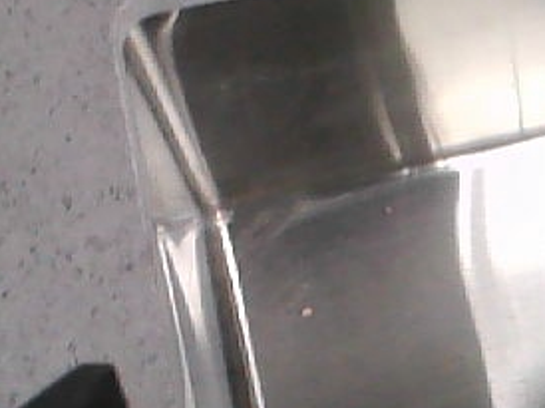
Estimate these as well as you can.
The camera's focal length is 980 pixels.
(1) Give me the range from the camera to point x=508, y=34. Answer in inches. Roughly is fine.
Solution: 18 inches
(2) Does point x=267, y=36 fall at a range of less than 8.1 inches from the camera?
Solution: no
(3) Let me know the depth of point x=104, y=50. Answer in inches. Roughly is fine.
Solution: 15 inches
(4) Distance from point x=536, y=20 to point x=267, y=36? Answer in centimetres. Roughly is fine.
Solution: 13 centimetres
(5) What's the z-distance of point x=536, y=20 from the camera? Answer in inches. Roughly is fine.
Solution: 18 inches
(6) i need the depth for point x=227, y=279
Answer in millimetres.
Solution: 538 millimetres
